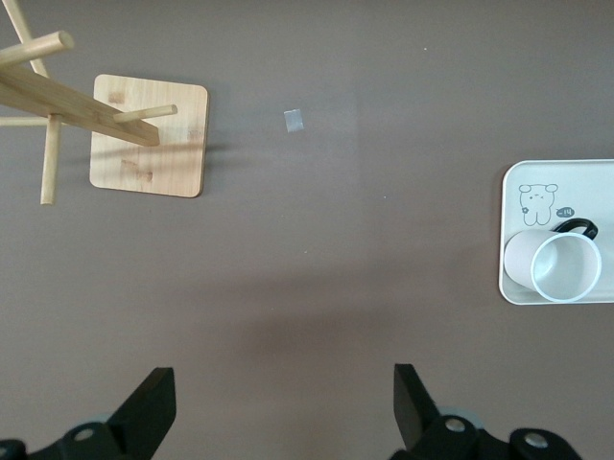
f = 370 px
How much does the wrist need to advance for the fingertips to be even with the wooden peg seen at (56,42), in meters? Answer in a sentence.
Counting only the direction the gripper points, the wooden peg seen at (56,42) is ahead of the jaw tips by 0.060 m.

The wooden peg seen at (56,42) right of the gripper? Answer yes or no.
No.

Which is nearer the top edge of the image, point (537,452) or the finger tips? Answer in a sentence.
The finger tips are closer to the top edge than point (537,452).

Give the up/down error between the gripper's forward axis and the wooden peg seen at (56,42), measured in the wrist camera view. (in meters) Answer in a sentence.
Looking through the wrist camera, the vertical separation between the gripper's forward line and the wooden peg seen at (56,42) is 0.167 m up.

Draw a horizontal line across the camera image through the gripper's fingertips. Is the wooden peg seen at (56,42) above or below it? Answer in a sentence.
The wooden peg seen at (56,42) appears above the gripper's fingertips in the camera image.

